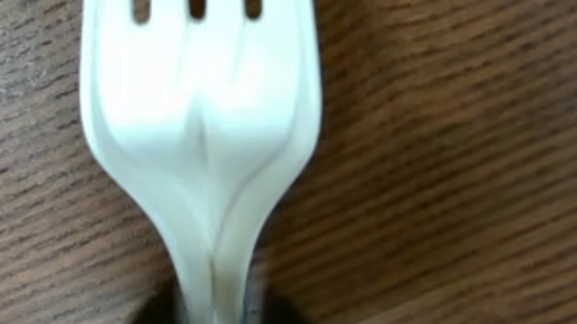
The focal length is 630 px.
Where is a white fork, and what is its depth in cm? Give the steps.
Pixel: (199, 88)
Opposite edges: (82, 100), (321, 100)
Apparent size = 321 - 82 = 239 px
Physical size ~ 3.0 cm
Distance from the camera = focal length * physical size / apparent size = 630 * 3.0 / 239 = 7.9 cm
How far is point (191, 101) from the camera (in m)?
0.08
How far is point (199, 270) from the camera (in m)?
0.09
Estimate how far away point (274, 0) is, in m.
0.08
